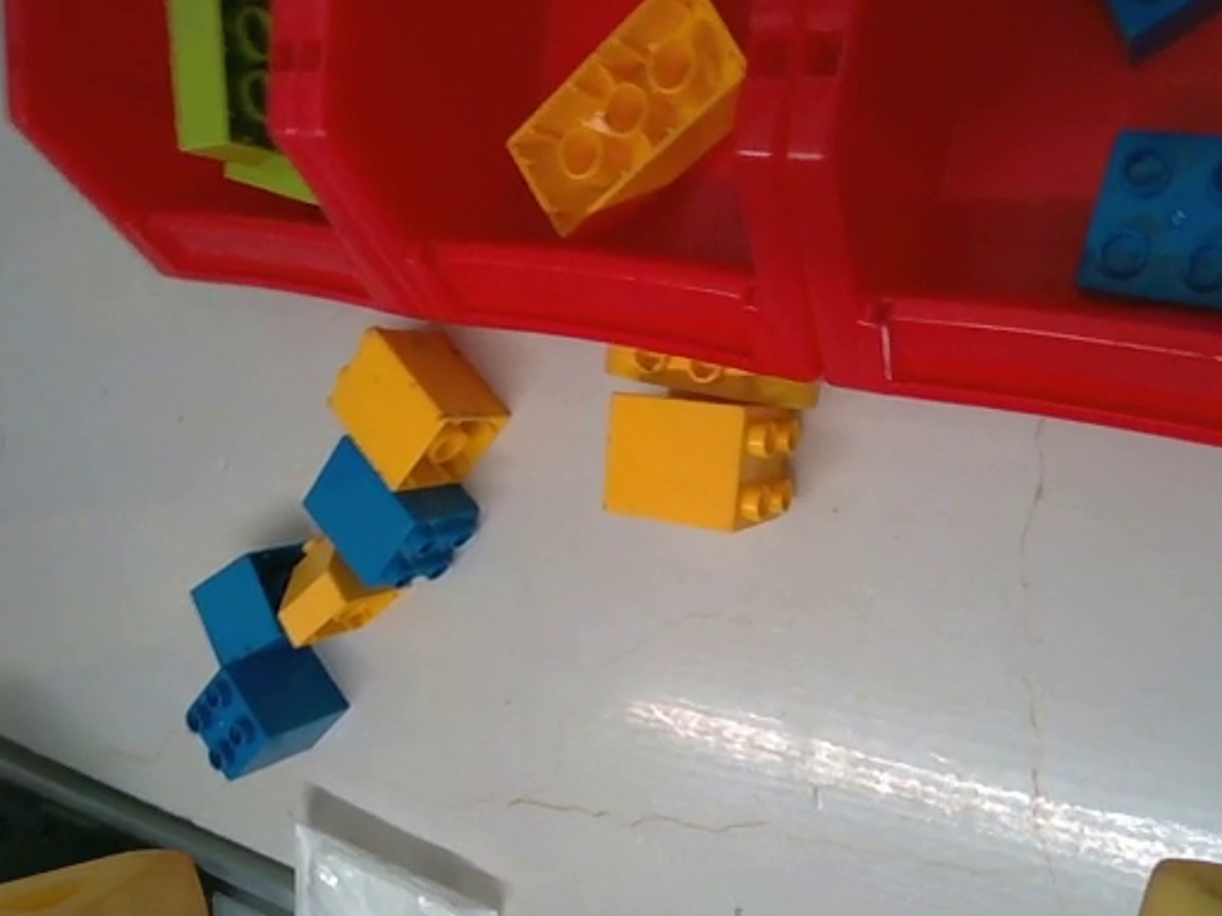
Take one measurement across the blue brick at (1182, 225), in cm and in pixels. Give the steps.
Real size ≈ 3.3 cm
Opposite edges: (1172, 303), (1195, 135)
Size in pixels = √((1195 - 1172)² + (303 - 135)²) = 170 px
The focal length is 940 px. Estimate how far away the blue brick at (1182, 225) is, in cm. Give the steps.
Depth = focal length × real size / size in pixels = 940 × 3.3 / 170 = 18.2 cm
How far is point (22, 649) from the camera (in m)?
0.46
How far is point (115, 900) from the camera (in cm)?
8.1
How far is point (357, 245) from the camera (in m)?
0.25
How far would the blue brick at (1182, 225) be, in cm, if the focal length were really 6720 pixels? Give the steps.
Depth = focal length × real size / size in pixels = 6720 × 3.3 / 170 = 130.4 cm
